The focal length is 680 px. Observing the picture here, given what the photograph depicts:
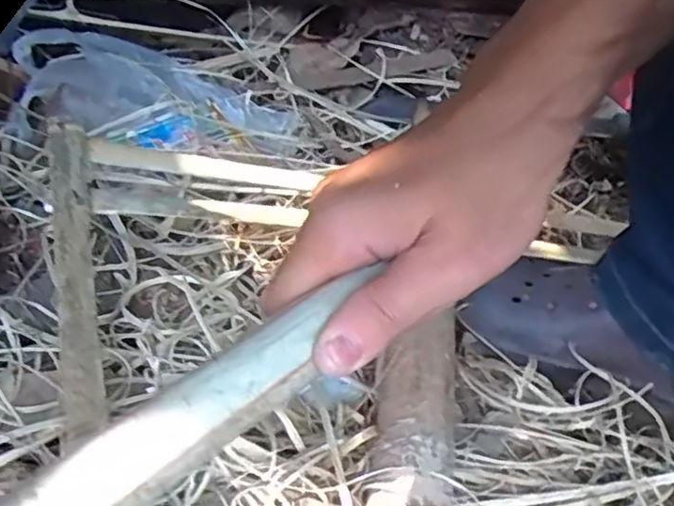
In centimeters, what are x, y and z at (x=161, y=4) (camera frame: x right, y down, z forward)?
(-17.7, -25.0, 68.5)

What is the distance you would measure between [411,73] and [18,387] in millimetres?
520

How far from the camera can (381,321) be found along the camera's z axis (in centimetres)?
21.4

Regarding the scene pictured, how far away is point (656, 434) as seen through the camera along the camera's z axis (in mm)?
436

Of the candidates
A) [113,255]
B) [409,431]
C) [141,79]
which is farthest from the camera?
[141,79]

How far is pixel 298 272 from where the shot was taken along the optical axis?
9.10 inches

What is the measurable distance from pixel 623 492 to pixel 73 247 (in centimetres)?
35.6

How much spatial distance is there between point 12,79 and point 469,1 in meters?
0.487

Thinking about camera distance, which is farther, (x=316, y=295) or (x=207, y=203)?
(x=207, y=203)

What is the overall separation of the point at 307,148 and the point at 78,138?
0.756ft

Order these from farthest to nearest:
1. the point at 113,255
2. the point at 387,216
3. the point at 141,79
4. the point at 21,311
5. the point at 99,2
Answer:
the point at 99,2 > the point at 141,79 > the point at 113,255 > the point at 21,311 > the point at 387,216

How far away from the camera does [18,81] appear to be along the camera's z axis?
0.587 meters

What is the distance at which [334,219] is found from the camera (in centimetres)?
22.5

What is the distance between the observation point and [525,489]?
0.409 meters

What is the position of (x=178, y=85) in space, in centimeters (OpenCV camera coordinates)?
(-14.6, -15.4, 62.4)

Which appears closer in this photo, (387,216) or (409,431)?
(387,216)

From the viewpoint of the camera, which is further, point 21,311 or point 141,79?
point 141,79

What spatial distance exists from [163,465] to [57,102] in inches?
18.30

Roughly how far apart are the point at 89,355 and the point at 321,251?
18.4cm

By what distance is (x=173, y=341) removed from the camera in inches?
17.29

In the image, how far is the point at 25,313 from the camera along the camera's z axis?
44.2 centimetres

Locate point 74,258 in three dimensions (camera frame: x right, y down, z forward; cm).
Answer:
(-15.3, 0.3, 39.7)

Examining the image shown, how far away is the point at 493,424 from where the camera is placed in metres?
0.442
